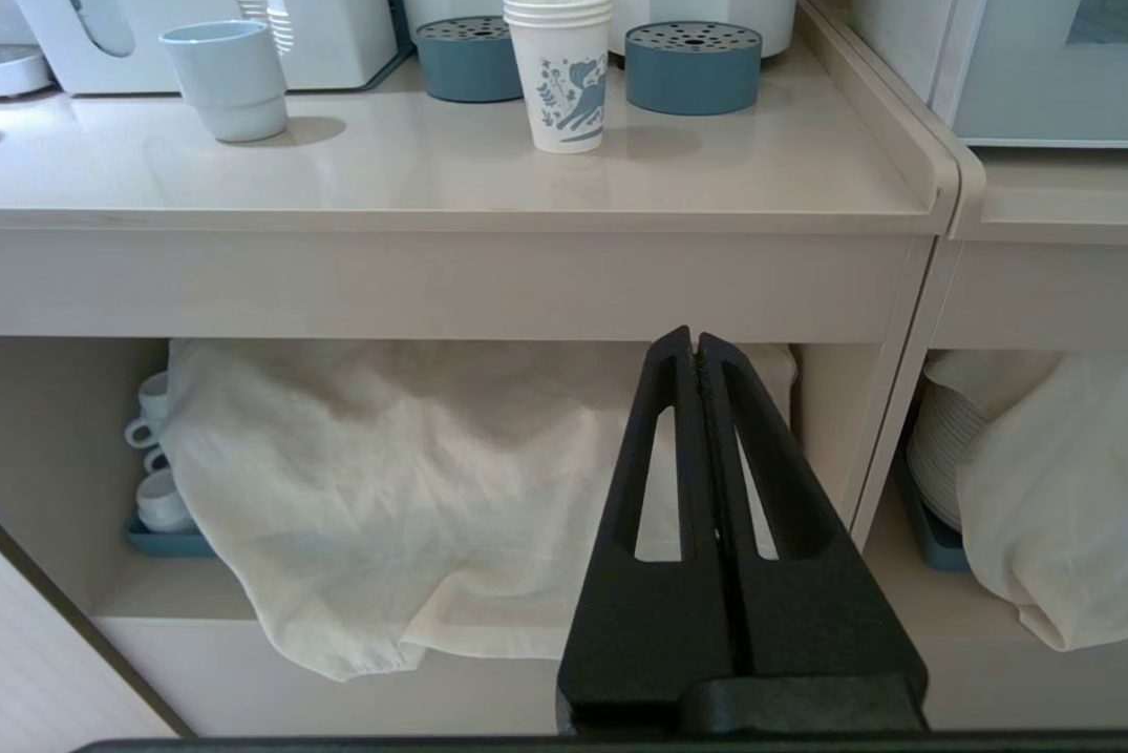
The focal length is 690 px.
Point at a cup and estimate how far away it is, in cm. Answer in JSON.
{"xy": [560, 76], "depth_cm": 46.8}
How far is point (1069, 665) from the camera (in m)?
0.76
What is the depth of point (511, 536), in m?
0.74
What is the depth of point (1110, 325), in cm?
47.7
